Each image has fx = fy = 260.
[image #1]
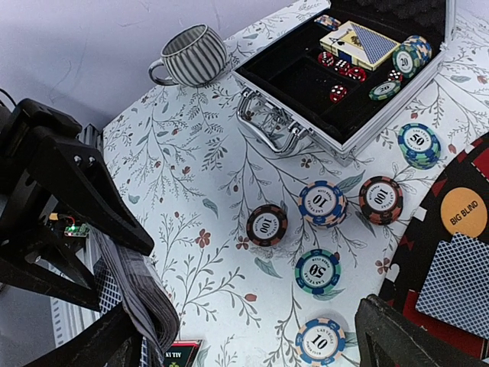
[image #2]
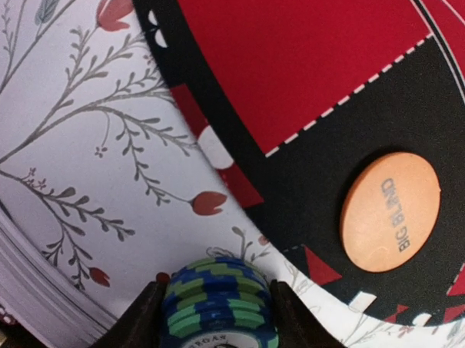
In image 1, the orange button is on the right.
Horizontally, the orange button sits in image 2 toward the right.
